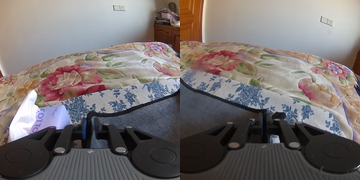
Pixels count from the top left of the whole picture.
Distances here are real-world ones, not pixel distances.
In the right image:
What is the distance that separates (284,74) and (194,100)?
278 mm

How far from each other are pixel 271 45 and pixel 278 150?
1.27 meters

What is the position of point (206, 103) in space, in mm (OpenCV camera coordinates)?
(-114, 25, 159)

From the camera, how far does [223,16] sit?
41.10 inches

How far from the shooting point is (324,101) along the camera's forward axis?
0.832 feet

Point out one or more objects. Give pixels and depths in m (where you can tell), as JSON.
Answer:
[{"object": "wooden door", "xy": [183, 21]}, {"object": "towel", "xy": [194, 110], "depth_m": 0.138}]

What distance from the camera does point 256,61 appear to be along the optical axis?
1.384ft

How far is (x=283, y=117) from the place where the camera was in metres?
0.17

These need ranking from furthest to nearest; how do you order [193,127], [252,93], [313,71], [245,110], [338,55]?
[338,55]
[313,71]
[252,93]
[245,110]
[193,127]

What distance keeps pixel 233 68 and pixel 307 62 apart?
1.122 ft

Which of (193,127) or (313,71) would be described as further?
(313,71)

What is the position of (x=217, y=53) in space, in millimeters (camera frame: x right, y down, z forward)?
(-268, -191, 451)

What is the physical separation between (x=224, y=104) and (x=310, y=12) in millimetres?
1244

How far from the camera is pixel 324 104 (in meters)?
0.24

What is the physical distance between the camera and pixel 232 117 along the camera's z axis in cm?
14.7

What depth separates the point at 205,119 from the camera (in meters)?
0.13

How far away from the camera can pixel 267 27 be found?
106.4 centimetres

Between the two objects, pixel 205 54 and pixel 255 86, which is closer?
pixel 255 86
